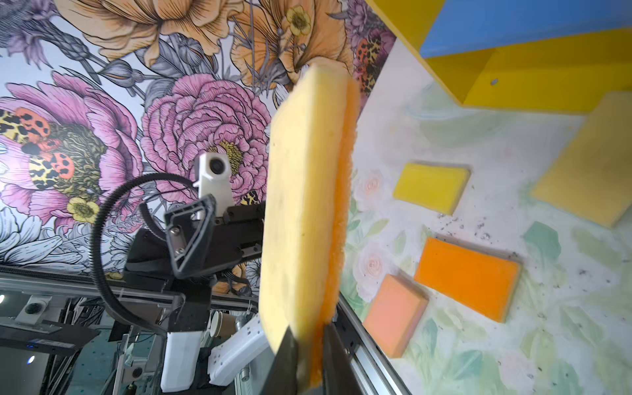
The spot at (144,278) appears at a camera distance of 11 in.
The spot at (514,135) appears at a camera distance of 12 in.
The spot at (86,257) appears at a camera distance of 22 in.
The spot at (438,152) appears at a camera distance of 16 in.
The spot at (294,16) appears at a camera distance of 21 in.
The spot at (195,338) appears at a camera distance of 14 in.
